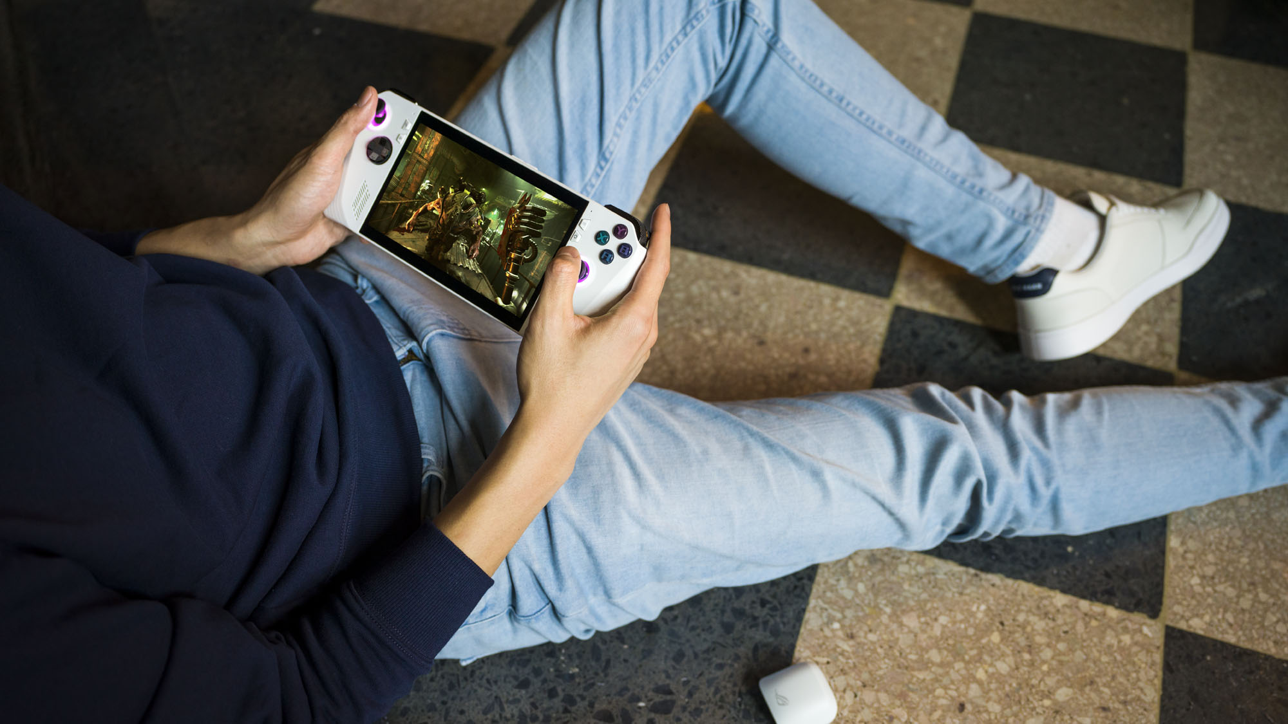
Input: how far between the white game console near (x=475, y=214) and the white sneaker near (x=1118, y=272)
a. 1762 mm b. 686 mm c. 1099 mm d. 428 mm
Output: b
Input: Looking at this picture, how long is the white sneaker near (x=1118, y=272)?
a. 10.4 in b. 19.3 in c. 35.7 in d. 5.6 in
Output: a
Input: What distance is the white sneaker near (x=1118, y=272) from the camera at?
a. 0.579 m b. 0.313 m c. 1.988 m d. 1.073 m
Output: d
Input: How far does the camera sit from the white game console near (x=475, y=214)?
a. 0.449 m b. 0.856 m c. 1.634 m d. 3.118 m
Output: b
